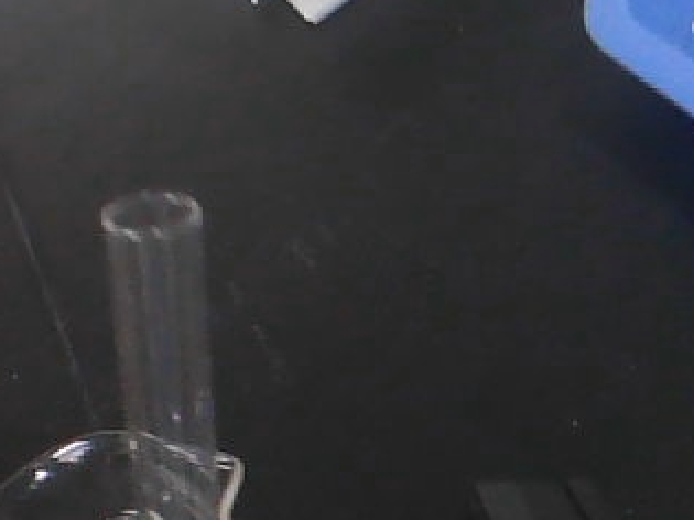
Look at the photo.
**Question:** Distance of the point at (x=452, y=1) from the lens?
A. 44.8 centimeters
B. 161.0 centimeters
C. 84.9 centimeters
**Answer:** A

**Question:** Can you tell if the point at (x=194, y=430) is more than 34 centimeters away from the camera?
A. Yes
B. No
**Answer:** B

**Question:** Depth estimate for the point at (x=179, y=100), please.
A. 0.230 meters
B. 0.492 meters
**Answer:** B

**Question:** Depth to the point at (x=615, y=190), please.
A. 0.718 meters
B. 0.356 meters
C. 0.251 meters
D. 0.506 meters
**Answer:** B

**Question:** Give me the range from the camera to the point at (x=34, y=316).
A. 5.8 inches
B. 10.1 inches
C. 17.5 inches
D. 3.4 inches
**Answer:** C

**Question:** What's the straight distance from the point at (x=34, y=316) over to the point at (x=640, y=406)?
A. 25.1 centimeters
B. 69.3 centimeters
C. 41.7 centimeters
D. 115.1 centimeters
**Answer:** A

